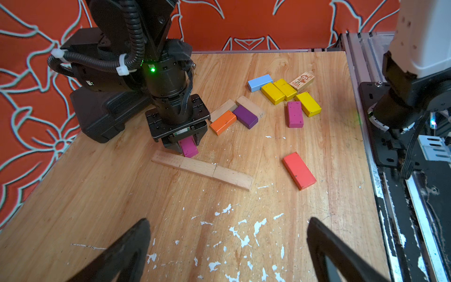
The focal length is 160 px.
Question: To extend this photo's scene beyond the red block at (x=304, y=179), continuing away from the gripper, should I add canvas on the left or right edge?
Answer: right

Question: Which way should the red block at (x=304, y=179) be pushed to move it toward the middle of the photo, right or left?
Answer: left

